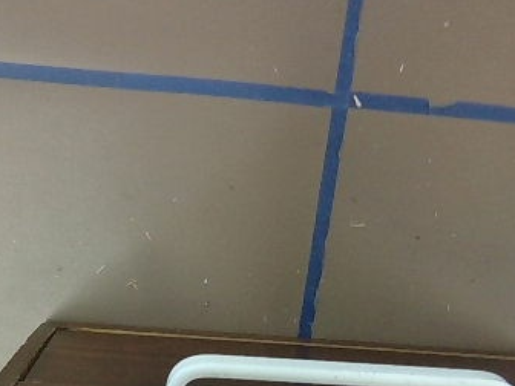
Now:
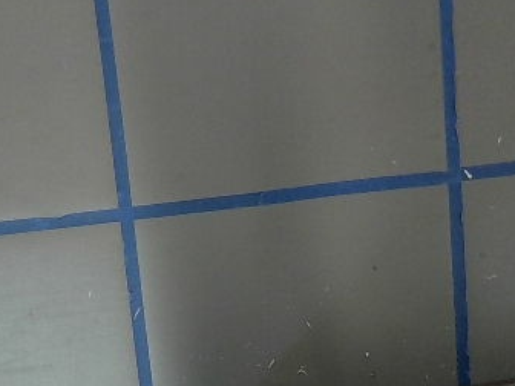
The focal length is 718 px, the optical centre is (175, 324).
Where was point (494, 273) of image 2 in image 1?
[363, 221]
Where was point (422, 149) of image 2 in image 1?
[310, 60]
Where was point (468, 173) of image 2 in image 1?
[357, 101]
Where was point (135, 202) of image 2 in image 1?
out of view
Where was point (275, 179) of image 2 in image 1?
[137, 62]
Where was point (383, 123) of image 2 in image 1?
[272, 20]
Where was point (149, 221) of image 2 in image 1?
out of view
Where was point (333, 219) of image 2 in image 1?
[194, 122]
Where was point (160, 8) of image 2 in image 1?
out of view
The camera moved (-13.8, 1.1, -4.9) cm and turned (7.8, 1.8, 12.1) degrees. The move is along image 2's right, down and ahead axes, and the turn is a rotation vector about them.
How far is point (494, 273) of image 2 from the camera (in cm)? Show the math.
Same point in image 1: (363, 221)
Lens distortion: small
Without the rotation = (363, 221) rotated by (-7.8, -1.8, -12.1) degrees = (322, 285)
Shift in x = 322 − 494 = -172 px
Pixels from centre = 322 − 175 = 147 px
Depth = (focal length × move right − pixels from centre × move ahead) / shift = (718 × (-13.8) − 147 × (-4.9)) / (-172) = (-9908.4 − (-720.3)) / (-172) = -9188.1 / (-172) = 53.4 cm
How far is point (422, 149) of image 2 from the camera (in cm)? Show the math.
Same point in image 1: (310, 60)
Lens distortion: small
Without the rotation = (310, 60) rotated by (-7.8, -1.8, -12.1) degrees = (236, 148)
Shift in x = 236 − 422 = -186 px
Pixels from centre = 236 − 175 = 61 px
Depth = (focal length × move right − pixels from centre × move ahead) / shift = (718 × (-13.8) − 61 × (-4.9)) / (-186) = (-9908.4 − (-298.9)) / (-186) = -9609.5 / (-186) = 51.7 cm
